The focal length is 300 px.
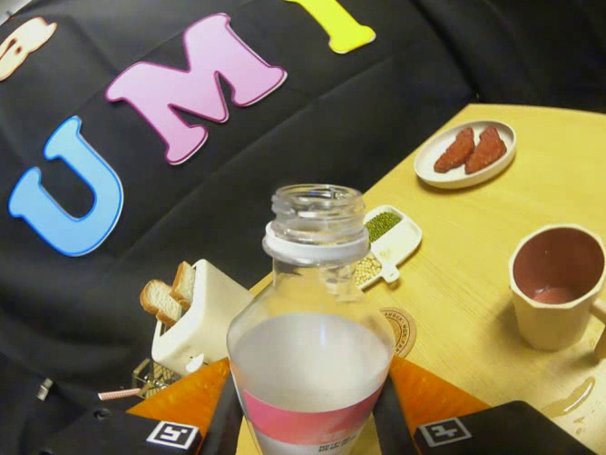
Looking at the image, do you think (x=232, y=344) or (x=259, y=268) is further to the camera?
(x=259, y=268)

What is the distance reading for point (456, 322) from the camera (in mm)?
271

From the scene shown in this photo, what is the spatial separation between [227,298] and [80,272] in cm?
48.0

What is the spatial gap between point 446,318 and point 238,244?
496 mm

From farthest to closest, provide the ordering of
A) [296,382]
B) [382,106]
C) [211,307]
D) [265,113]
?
[382,106]
[265,113]
[211,307]
[296,382]

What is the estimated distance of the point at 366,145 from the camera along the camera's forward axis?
700mm

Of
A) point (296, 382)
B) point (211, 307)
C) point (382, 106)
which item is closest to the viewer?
point (296, 382)

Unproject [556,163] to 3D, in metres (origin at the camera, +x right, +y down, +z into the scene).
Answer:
(0.392, -0.117, 0.326)

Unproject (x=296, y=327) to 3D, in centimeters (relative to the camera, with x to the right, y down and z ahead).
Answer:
(-0.2, 3.7, 9.2)

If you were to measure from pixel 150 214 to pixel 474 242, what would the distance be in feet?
2.044

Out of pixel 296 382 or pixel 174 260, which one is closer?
pixel 296 382

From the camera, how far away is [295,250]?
0.291ft

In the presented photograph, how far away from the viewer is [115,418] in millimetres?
62

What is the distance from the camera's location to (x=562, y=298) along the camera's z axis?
0.582 ft

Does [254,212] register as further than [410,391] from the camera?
Yes

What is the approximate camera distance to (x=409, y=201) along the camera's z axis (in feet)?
1.683

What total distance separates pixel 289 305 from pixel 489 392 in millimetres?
229

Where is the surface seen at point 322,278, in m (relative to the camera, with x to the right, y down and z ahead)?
(0.006, 0.018, 0.092)

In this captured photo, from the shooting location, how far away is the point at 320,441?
9.3 cm

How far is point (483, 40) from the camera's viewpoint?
0.608 m

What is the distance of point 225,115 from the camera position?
59.3 centimetres

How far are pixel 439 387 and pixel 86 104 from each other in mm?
805

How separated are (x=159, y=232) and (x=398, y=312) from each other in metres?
0.534
